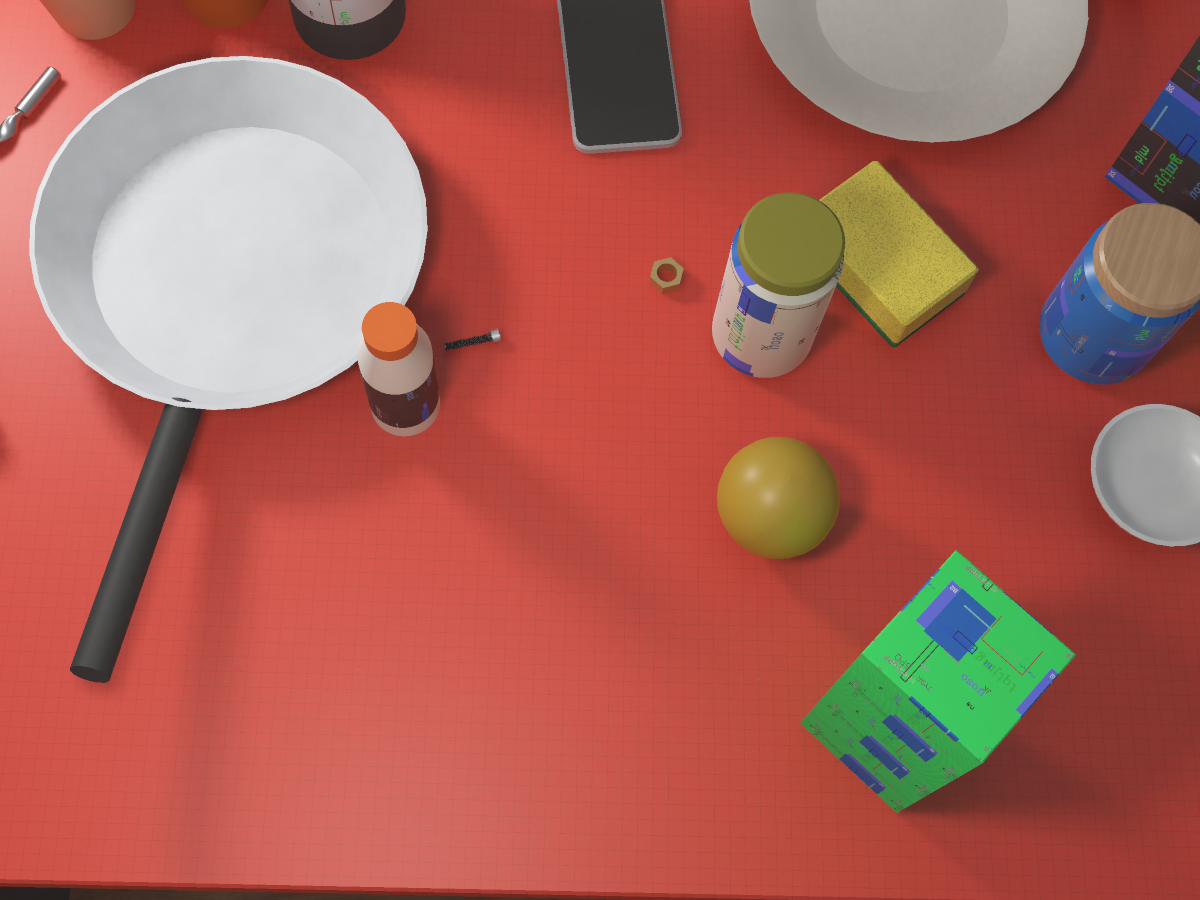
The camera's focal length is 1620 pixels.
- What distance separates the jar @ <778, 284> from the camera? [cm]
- 88.9 centimeters
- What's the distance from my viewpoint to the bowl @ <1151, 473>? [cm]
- 99.7 centimeters
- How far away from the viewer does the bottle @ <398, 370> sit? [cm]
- 90.4 centimeters
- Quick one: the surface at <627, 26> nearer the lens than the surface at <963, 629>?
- No
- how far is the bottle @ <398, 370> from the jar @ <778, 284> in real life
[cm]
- 21.6 centimeters
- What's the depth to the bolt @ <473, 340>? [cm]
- 100.7 centimeters
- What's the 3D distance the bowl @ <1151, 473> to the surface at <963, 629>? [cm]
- 29.3 centimeters
